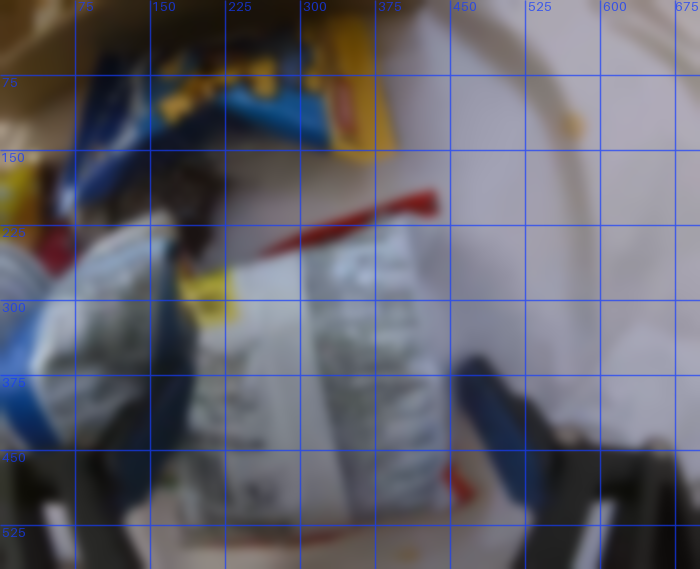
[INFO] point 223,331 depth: 8 cm
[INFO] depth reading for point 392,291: 8 cm
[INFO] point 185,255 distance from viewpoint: 11 cm
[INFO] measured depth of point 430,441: 8 cm
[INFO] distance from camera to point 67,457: 6 cm
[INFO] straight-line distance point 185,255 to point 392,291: 7 cm
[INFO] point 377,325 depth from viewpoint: 8 cm
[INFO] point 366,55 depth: 11 cm
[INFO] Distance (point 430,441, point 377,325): 3 cm
